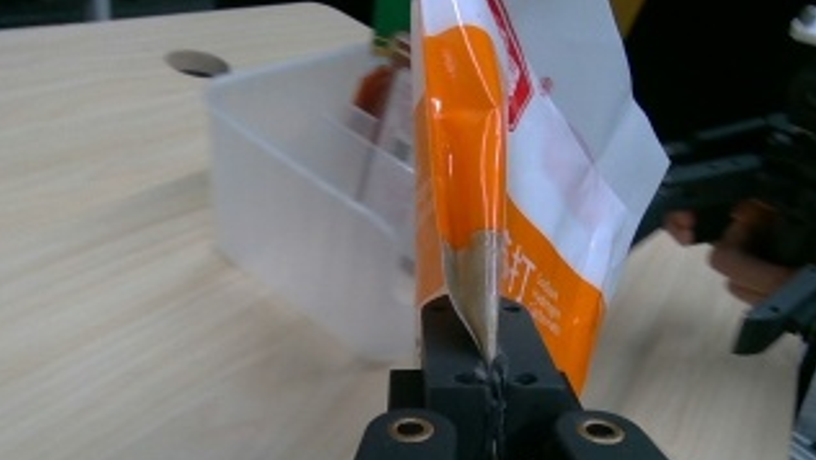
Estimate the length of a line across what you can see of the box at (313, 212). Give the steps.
True size: about 14.6 cm
Edges: (305, 61), (320, 324)
Size in the image = sqrt((320 - 305)^2 + (324 - 61)^2) = 263 px
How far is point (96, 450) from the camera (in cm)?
21.6
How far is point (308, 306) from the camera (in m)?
0.29
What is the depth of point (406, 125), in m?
0.30
